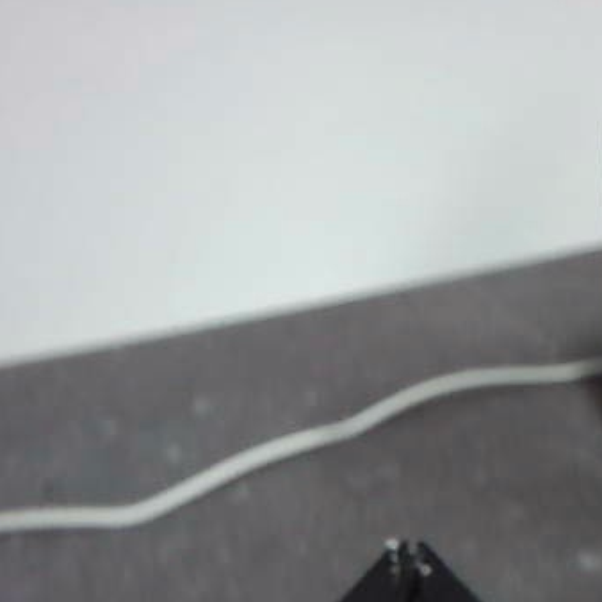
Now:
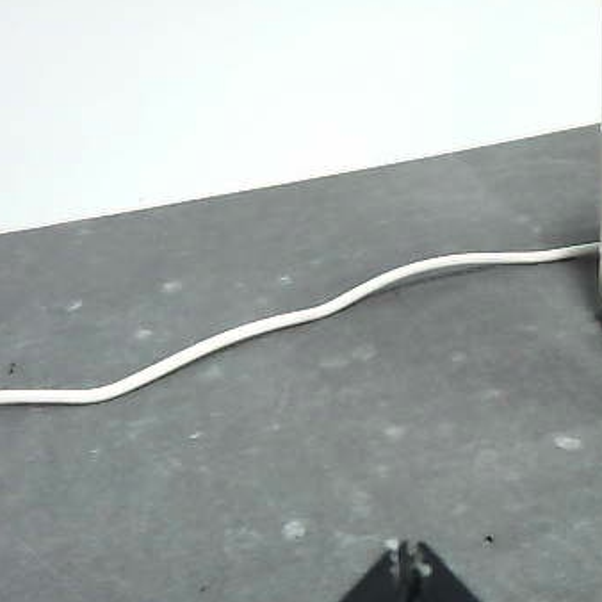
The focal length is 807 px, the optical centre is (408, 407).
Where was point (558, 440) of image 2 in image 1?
[581, 560]
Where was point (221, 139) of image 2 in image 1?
[251, 265]
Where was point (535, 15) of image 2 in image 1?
[544, 147]
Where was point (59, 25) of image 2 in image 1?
[103, 167]
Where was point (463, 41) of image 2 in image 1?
[478, 172]
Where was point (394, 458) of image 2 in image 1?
hidden
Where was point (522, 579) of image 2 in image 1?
out of view
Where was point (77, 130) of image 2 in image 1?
[116, 260]
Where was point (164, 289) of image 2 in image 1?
[195, 409]
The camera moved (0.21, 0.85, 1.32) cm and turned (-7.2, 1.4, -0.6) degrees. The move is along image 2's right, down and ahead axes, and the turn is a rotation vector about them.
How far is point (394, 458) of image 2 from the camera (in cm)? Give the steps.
Same point in image 1: hidden, so can't triangulate
Depth by eye: about 36.4 cm
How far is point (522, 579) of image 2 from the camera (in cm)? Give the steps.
Same point in image 1: out of view, so can't triangulate
Depth by eye: about 29.2 cm
